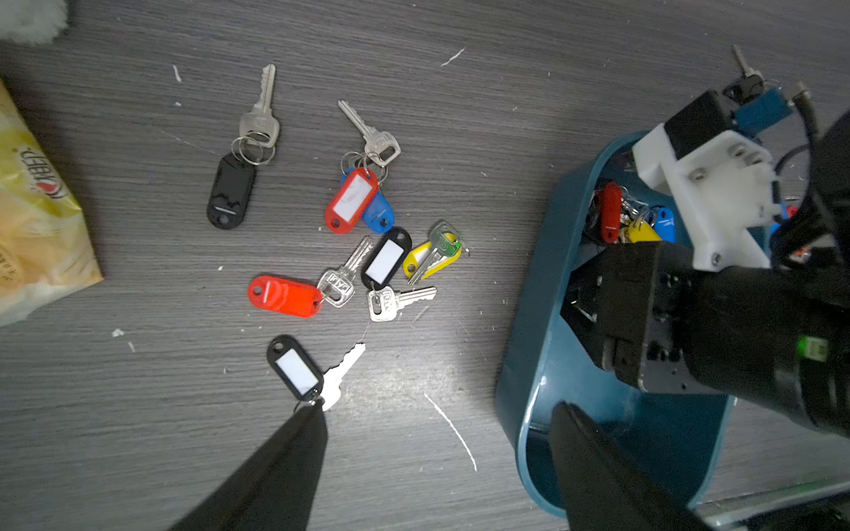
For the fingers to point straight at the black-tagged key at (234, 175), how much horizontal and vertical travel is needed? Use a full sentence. Aiming the tool tip at the black-tagged key at (234, 175) without moving forward requires 13.1 cm to the left and 4.4 cm up.
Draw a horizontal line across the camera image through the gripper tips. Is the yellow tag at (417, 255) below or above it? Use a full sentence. In the camera image, the yellow tag at (417, 255) is above the gripper tips.
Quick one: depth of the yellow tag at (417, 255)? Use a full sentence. Relative to the camera, the yellow tag at (417, 255) sits at a depth of 22.8 cm.
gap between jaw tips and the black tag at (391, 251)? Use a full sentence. The black tag at (391, 251) sits 14.2 cm from the gripper's fingertips.
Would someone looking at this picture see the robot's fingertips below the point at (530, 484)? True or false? False.
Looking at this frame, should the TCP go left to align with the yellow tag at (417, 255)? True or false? True.
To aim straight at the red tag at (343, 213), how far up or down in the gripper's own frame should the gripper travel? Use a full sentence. From the hand camera's perspective, the red tag at (343, 213) is offset from the gripper centerline by 1.9 cm up.
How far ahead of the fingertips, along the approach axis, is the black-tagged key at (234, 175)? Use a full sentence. Projected onto the approach axis, the distance from the fingertips to the black-tagged key at (234, 175) comes to 13.7 cm.
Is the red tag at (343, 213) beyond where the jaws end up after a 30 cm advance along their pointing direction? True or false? False.
